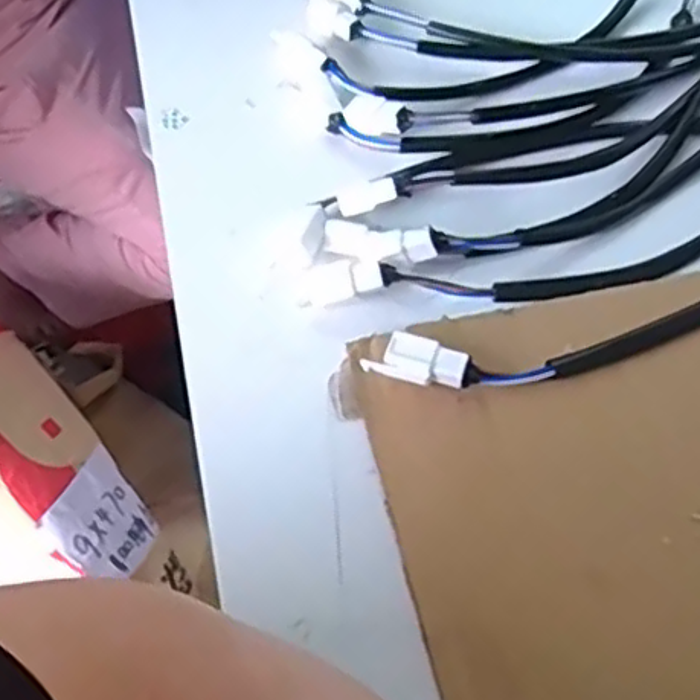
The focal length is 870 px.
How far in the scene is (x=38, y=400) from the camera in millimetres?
792

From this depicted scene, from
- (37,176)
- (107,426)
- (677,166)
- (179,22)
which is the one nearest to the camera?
(677,166)

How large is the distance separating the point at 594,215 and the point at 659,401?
0.097m

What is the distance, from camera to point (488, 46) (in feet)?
1.500

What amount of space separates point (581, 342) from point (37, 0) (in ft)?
2.387

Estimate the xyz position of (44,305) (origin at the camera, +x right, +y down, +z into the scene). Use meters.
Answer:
(-0.408, -0.059, 1.136)

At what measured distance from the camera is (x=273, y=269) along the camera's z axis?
0.371m

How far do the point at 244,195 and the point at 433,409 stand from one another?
0.144 meters

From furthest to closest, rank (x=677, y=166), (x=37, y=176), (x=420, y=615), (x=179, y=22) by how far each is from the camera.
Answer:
(x=37, y=176), (x=179, y=22), (x=677, y=166), (x=420, y=615)

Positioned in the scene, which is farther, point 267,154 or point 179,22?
point 179,22

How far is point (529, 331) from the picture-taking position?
1.157 ft

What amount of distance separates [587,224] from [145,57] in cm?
25.7

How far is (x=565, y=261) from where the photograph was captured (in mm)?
372

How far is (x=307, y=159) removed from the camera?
1.377 ft

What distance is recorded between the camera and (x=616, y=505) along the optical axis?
1.023ft

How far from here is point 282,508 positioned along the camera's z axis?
0.318 m

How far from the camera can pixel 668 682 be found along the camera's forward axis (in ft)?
0.917

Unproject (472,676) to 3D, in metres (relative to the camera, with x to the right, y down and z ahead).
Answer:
(0.038, 0.102, 0.284)

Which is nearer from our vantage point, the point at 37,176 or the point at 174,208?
the point at 174,208

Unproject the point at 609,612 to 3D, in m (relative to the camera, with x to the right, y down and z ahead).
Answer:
(0.083, 0.084, 0.291)

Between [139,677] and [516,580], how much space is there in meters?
0.139

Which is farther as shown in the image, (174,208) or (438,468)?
(174,208)
